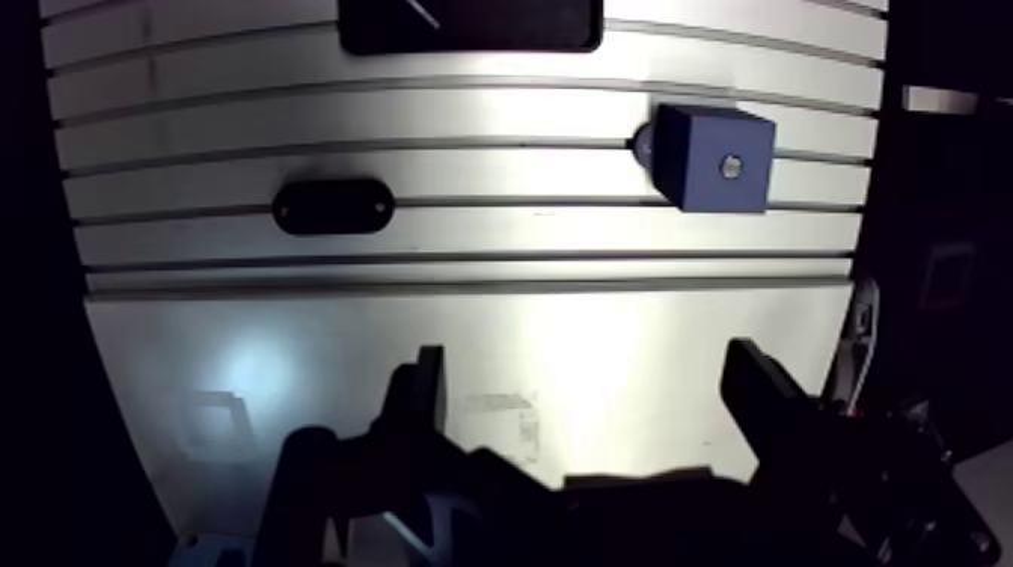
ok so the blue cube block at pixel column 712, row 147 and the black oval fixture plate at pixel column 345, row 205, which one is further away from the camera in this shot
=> black oval fixture plate
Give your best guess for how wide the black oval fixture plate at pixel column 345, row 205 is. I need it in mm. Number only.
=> 44
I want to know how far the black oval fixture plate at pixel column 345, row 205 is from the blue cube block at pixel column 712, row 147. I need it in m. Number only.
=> 0.292
